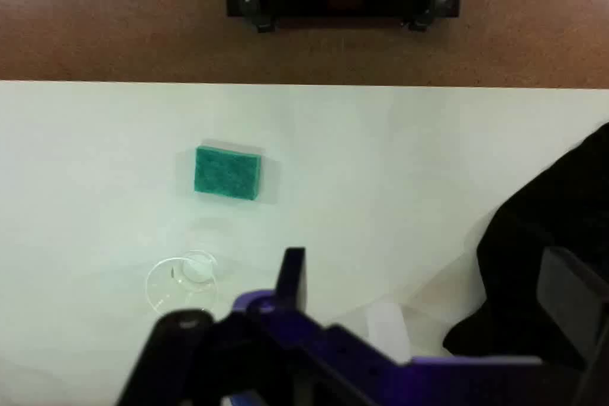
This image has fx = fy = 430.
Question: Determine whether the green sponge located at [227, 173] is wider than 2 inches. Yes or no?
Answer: yes

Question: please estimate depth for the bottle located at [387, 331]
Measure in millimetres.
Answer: 580 millimetres

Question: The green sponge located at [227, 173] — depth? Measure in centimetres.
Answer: 57.9 centimetres

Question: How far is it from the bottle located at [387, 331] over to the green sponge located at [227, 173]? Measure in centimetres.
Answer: 30.0 centimetres

